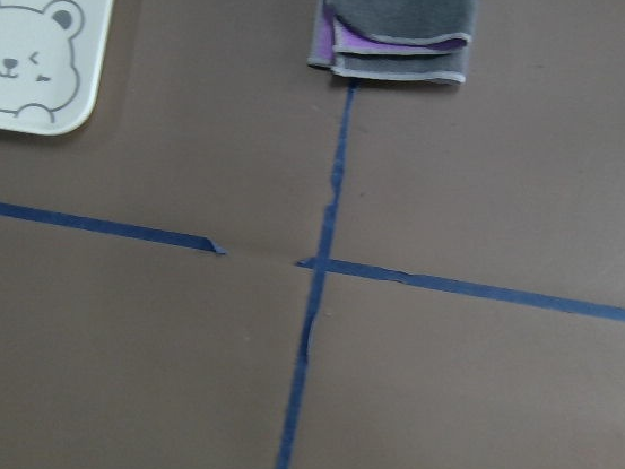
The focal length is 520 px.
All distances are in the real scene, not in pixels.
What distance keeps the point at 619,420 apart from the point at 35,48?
1.747 ft

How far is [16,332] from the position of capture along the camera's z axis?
0.405 metres

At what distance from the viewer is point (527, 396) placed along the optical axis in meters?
0.392

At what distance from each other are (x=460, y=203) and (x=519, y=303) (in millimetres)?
87

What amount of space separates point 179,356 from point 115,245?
0.320ft

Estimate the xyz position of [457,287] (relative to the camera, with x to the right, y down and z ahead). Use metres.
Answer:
(0.110, 0.040, 0.396)

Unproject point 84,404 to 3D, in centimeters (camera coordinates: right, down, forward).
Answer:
(-17.2, 12.8, 40.2)

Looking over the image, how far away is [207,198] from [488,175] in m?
0.217

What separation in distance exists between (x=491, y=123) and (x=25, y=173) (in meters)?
0.363

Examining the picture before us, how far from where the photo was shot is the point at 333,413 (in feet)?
1.300

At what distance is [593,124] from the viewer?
39.7 cm

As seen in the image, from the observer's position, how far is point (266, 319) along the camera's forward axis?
15.75 inches

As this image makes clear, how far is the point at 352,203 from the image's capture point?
0.401m

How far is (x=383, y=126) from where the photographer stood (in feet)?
1.318

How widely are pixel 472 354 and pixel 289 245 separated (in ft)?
0.528

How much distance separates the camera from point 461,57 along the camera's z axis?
38.8 cm

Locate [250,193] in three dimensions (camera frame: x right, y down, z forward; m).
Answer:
(-0.048, -0.031, 0.403)

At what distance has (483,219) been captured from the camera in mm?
397
